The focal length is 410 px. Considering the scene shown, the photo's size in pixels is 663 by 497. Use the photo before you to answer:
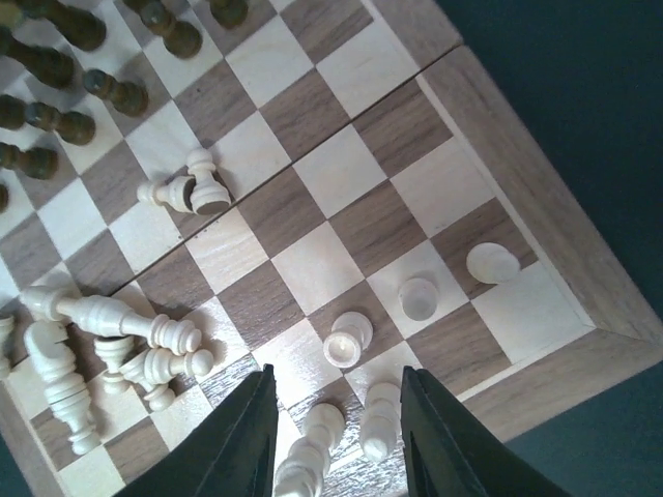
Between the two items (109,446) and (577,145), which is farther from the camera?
(109,446)

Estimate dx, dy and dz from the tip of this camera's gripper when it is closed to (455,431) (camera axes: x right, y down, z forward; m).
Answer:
(0.017, -0.005, -0.034)

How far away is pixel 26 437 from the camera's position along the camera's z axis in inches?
8.06

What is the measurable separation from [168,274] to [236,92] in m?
0.088

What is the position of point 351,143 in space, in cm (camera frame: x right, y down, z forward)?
(1.0, -4.4, 16.9)

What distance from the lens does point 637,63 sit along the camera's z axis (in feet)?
0.558

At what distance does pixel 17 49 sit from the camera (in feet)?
0.567

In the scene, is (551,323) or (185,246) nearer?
(551,323)

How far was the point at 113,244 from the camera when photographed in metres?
0.193

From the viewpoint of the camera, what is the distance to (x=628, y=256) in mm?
172

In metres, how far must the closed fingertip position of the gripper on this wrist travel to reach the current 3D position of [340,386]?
0.082

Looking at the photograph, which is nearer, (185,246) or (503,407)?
(503,407)

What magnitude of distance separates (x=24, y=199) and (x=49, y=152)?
29mm

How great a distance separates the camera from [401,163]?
16.6cm

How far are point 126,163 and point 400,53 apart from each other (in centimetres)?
13.4

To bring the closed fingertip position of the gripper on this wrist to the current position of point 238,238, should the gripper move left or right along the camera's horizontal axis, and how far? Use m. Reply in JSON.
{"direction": "left", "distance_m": 0.042}

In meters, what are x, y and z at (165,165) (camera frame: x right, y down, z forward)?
(-0.075, -0.039, 0.187)

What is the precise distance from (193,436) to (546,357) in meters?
0.143

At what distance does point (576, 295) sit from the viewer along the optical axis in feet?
0.505

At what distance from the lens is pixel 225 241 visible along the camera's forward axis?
0.595 feet

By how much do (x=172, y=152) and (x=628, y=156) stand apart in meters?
0.200

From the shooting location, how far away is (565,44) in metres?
0.175

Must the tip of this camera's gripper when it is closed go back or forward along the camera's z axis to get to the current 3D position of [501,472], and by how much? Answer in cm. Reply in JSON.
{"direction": "back", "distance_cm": 4.4}

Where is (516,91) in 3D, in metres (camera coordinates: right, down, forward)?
(0.084, -0.070, 0.179)

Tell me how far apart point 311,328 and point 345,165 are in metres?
0.071
